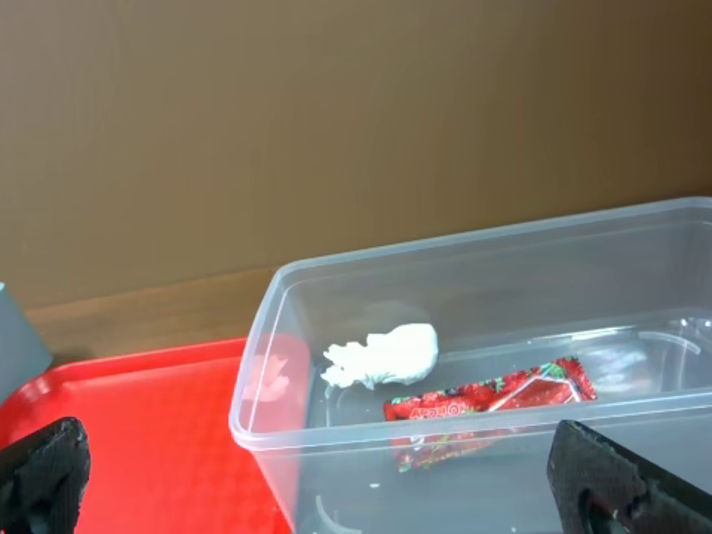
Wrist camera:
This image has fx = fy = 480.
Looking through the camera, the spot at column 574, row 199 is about 60cm away.
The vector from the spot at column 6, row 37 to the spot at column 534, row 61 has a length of 58cm.
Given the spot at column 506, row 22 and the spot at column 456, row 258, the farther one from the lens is the spot at column 506, row 22.
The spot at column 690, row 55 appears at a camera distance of 52cm.
